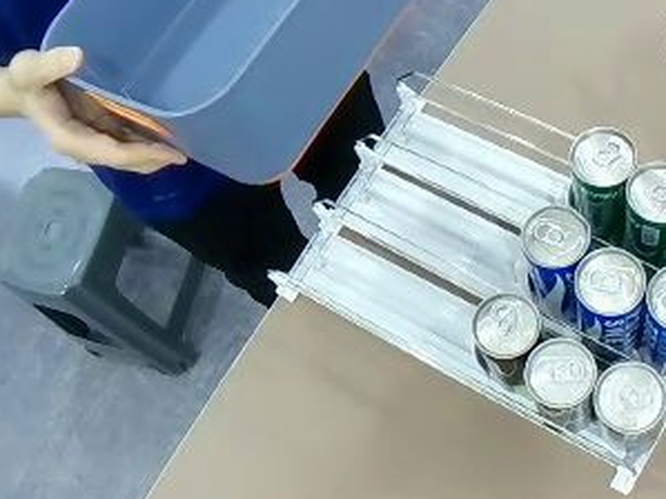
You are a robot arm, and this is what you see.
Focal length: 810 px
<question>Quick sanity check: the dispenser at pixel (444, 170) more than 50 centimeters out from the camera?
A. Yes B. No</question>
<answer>A</answer>
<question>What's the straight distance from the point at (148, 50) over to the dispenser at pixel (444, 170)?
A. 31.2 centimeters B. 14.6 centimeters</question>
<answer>A</answer>
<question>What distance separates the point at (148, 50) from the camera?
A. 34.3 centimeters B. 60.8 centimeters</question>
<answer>B</answer>
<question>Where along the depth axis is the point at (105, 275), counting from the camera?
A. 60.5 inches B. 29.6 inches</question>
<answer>A</answer>
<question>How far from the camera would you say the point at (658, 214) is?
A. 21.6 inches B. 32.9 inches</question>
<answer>A</answer>
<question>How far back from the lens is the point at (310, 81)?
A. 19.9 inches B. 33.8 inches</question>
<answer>A</answer>
